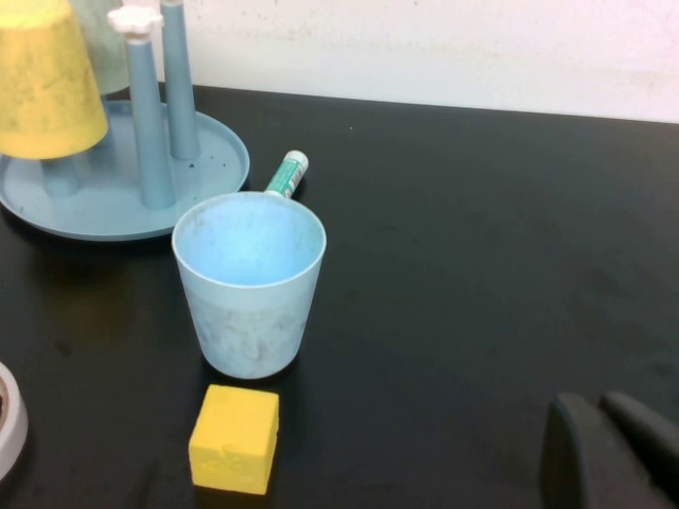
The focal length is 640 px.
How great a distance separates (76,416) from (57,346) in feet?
0.16

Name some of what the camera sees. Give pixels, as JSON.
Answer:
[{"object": "cup", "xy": [249, 280]}]

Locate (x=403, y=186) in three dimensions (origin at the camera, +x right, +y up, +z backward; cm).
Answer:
(5.7, 6.1, -50.7)

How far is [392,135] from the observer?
56.5cm

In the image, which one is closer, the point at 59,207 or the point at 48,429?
the point at 48,429

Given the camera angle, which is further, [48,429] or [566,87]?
[566,87]

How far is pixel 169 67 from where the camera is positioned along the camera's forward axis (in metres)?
0.46

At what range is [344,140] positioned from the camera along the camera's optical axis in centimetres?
55.1

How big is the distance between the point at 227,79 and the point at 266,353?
385 millimetres

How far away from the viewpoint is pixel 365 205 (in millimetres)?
482

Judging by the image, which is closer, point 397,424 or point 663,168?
point 397,424

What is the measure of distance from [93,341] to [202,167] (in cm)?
18.2

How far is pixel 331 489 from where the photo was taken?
12.06 inches

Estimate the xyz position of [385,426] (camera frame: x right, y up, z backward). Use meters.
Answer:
(0.028, -0.086, -0.336)

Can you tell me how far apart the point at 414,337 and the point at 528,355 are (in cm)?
6.8

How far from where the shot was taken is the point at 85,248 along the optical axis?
1.369 ft

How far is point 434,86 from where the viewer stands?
0.63 meters

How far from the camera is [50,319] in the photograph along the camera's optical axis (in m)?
0.37
